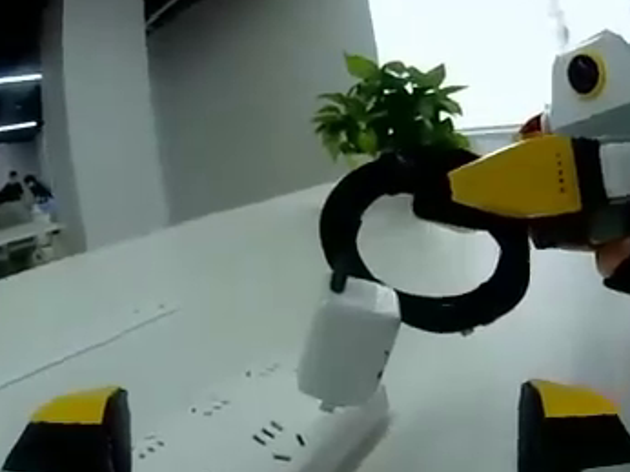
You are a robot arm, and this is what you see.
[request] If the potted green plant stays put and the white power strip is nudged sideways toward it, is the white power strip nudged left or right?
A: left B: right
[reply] B
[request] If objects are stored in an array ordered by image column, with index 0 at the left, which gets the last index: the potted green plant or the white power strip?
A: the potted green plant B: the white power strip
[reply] A
